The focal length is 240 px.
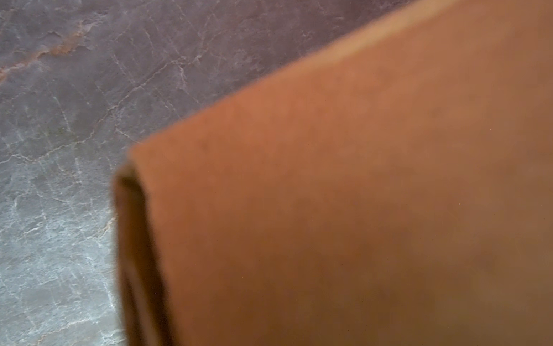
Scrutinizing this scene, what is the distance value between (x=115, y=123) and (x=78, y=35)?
5.4cm

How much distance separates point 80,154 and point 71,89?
0.039m

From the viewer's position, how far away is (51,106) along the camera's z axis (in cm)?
14.0

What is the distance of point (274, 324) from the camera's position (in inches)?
4.91

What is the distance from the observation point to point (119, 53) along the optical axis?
0.144 meters

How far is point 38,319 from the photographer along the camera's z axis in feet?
0.481

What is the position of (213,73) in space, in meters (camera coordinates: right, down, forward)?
(-0.041, -0.059, 0.153)

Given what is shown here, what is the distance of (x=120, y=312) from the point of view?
5.94 inches

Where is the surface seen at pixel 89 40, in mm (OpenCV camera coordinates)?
(-117, -78, 141)

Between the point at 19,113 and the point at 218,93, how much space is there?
0.419ft

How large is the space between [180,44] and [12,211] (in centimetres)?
15.2

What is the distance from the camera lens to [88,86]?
142mm

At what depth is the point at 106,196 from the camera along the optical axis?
0.148 metres

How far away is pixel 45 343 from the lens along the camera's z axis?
14.8cm

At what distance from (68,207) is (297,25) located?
0.186 meters

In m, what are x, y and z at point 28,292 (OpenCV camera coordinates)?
(-0.171, 0.077, 0.145)

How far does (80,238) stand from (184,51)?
0.135 meters

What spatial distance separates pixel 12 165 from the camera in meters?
0.138
